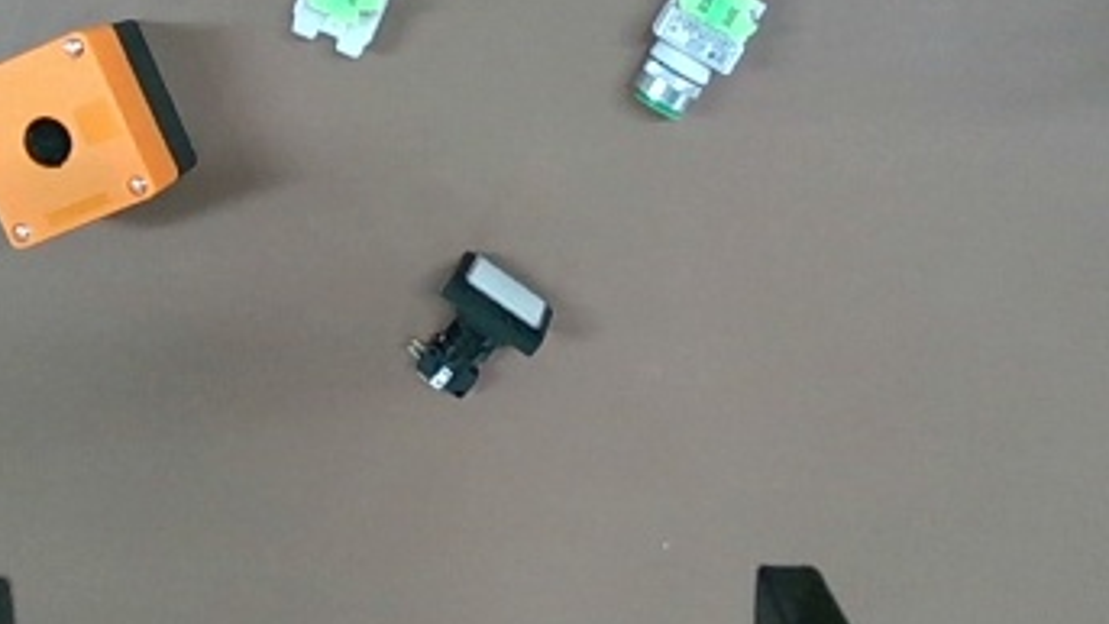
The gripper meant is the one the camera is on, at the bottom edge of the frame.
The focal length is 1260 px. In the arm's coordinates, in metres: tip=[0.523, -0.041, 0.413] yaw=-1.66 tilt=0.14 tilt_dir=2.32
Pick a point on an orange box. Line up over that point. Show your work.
Orange box: at (69, 130)
Spot straight below the gripper: (534, 89)
Gap right in the picture ≈ -0.193 m
Gap up in the picture ≈ -0.006 m
Picture right, in the arm's axes = (cos(yaw), sin(yaw)) = (cos(-1.66), sin(-1.66)) = (-0.089, -0.996)
Picture up, in the arm's axes = (-sin(yaw), cos(yaw)) = (0.996, -0.089)
Move = gap right · picture right + gap up · picture up = -0.193 · (-0.089, -0.996) + (-0.006) · (0.996, -0.089) = (0.011, 0.193) m
Target = tip + move = (0.523, -0.041) + (0.011, 0.193) = (0.534, 0.152) m
Distance to move = √(0.011² + 0.193²) = 0.193 m
Lined up already (within 0.02 m)? 0.193 ≥ 0.02, so no
